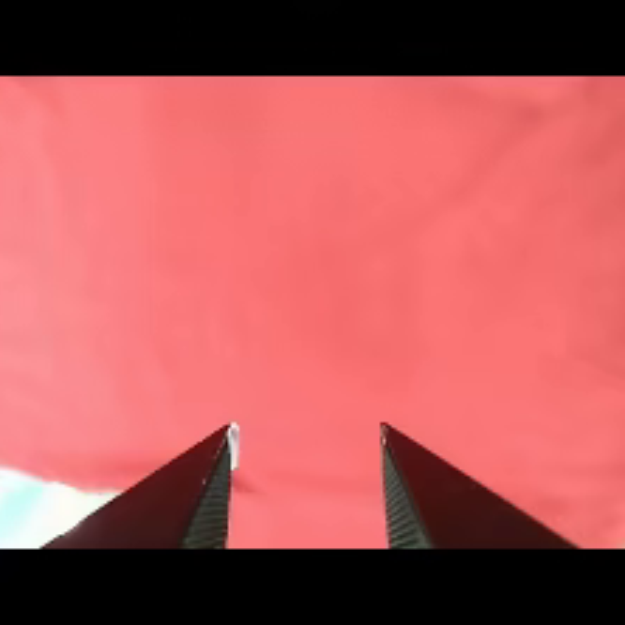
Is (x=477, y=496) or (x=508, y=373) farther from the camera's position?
(x=508, y=373)

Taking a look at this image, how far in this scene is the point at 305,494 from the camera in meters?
0.357

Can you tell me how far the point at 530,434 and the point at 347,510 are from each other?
0.109 metres

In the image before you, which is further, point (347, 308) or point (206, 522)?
point (347, 308)

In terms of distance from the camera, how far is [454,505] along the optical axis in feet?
0.386

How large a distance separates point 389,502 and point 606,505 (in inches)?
7.20

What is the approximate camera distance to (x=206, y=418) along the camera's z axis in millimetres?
370

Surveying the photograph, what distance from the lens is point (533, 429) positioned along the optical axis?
0.967 feet

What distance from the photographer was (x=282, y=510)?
367 millimetres

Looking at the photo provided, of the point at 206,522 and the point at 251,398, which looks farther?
the point at 251,398

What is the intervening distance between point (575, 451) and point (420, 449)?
17.2 cm

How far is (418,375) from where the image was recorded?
1.019ft

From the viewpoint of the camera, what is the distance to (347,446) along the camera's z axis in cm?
33.8

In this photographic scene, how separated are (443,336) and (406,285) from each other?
0.094ft

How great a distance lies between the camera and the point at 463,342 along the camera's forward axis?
11.71 inches

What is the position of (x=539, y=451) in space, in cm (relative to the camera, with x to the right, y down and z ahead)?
(10.2, 6.3, 29.7)

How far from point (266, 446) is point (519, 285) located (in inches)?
6.40

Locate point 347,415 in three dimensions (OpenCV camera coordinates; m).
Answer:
(0.018, 0.053, 0.332)

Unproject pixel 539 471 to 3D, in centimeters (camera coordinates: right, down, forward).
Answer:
(10.3, 7.3, 29.9)

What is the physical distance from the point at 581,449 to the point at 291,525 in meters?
0.164

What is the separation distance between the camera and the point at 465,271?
0.946 ft
